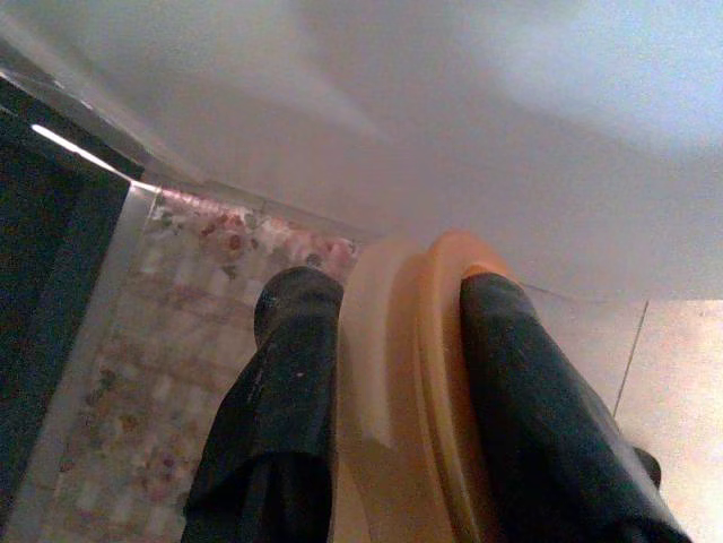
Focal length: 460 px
1. Find the distance between the orange container near (424, 373) and the camera. Give it in millimeters.
66 mm.
2. Guess how far point (115, 354) is from the lens. Give it in millimeters.
645 mm.
3. What's the depth of point (8, 518) in this frame in millimeters?
628 mm.
4. which is deeper point (240, 282) or point (531, 393)
Point (240, 282).
5. In this picture, how far from the camera is point (697, 447) in millimeters?
626 mm.
